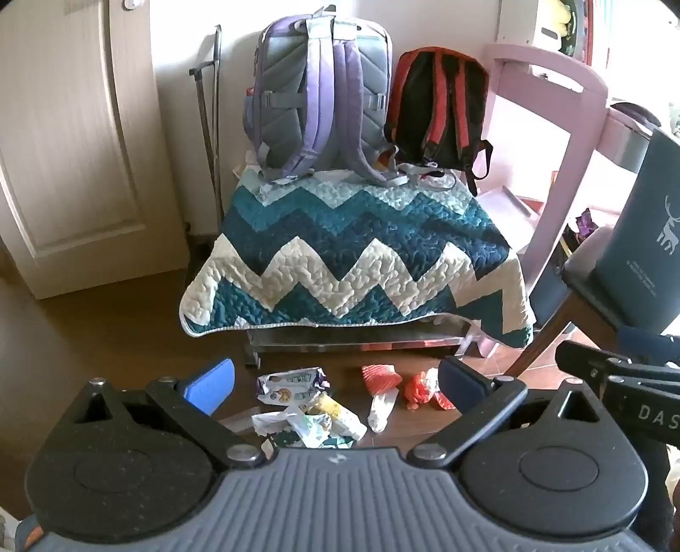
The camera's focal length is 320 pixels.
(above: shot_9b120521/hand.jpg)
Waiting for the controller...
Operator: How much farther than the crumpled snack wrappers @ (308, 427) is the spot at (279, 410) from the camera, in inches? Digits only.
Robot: 6.3
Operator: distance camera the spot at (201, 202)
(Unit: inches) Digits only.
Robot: 38.7
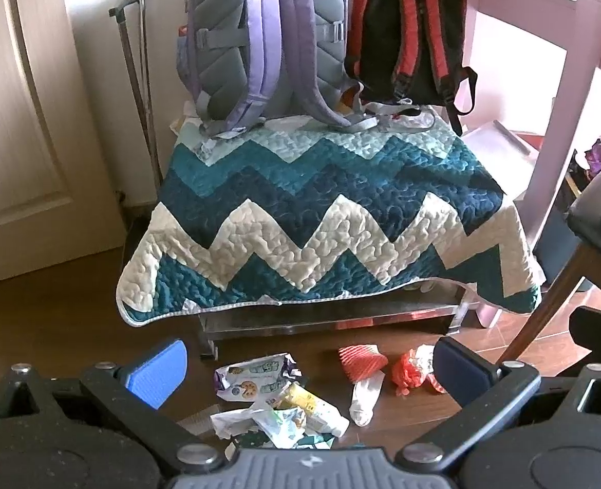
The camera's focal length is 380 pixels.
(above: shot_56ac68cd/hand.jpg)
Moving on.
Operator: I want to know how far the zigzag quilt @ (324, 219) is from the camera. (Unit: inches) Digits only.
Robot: 22.8
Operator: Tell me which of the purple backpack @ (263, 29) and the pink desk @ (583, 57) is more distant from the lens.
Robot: purple backpack
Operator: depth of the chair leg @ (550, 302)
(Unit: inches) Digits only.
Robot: 22.3
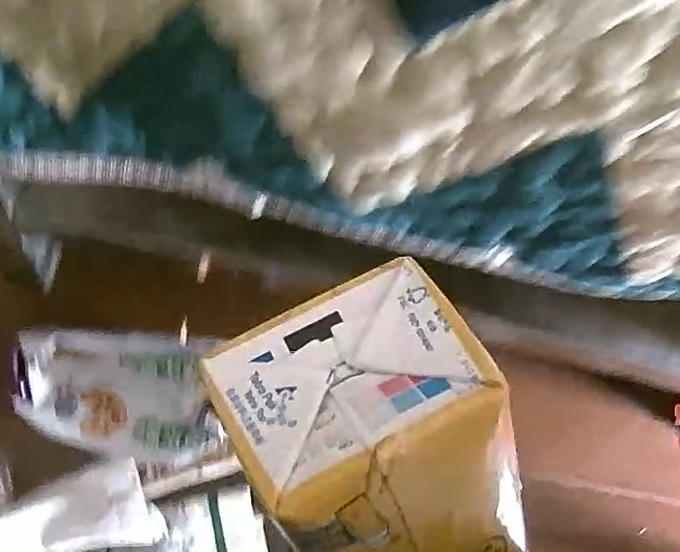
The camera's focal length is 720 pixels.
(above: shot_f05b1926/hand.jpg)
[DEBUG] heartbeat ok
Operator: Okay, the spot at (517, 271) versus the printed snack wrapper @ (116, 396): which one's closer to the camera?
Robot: spot at (517, 271)
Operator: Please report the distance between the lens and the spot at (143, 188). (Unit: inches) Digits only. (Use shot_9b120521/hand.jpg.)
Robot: 32.9
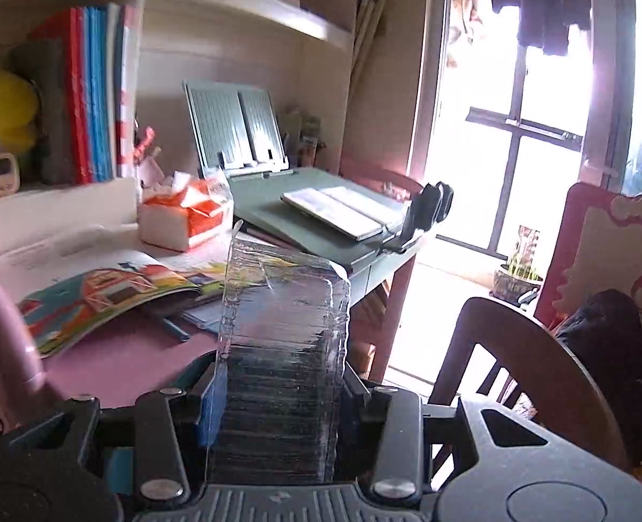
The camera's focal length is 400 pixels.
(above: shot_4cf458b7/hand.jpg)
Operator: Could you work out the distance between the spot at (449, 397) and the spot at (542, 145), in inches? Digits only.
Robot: 97.9
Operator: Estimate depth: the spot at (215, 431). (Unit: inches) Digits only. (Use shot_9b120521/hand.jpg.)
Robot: 2.6
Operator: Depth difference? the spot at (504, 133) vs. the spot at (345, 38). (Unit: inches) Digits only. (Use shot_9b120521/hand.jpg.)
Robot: 12.8
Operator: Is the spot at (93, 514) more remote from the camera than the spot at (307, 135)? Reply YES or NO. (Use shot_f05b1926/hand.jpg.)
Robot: YES
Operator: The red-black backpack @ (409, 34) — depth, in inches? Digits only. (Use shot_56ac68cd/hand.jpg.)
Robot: 29.5
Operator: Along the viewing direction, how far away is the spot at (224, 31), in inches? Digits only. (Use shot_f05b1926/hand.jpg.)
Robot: 9.3
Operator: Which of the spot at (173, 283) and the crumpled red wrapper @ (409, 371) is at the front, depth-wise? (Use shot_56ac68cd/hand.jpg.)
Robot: spot at (173, 283)
